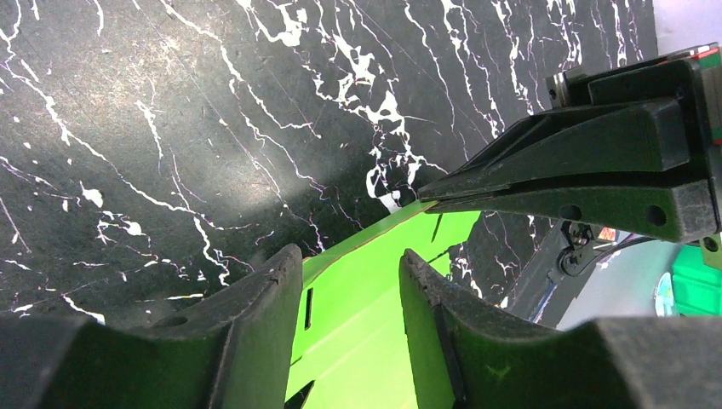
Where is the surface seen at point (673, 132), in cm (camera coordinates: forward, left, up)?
(11.8, -10.4, 2.5)

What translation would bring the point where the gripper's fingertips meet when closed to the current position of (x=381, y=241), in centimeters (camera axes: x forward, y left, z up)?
(6.1, -1.8, -0.1)

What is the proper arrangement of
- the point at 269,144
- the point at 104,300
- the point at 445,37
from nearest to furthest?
the point at 104,300, the point at 269,144, the point at 445,37

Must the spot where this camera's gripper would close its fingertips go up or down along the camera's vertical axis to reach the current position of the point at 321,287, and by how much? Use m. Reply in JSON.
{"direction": "down", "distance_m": 0.023}

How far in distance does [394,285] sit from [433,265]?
4.5cm

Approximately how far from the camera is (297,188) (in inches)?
8.85

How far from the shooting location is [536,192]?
0.167 metres

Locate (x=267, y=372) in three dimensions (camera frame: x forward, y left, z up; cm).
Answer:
(9.0, 2.1, -4.1)

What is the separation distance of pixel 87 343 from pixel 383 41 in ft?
0.829

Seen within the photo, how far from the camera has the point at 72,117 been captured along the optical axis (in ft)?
0.516

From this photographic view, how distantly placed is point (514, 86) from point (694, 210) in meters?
0.251

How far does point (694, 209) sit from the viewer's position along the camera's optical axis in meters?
0.122

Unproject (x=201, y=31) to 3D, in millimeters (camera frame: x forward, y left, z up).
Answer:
(182, 76, 88)

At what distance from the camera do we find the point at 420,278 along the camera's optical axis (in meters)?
0.105

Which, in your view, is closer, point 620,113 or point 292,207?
point 620,113

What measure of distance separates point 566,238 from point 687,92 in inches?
14.45

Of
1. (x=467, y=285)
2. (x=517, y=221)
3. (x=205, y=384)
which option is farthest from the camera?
(x=517, y=221)

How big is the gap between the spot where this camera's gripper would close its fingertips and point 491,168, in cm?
8.5

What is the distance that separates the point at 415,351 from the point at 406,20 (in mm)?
231

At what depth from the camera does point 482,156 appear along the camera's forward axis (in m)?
0.211

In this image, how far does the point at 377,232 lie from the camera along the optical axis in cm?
20.4

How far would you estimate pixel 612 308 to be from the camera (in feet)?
1.865

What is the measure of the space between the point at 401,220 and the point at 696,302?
0.835 meters

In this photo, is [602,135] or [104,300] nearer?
[602,135]

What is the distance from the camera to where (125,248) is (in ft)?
0.575

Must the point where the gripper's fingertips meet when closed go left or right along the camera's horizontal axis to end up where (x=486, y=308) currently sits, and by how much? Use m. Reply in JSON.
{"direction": "right", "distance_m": 0.032}

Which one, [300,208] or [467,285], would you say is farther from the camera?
[467,285]
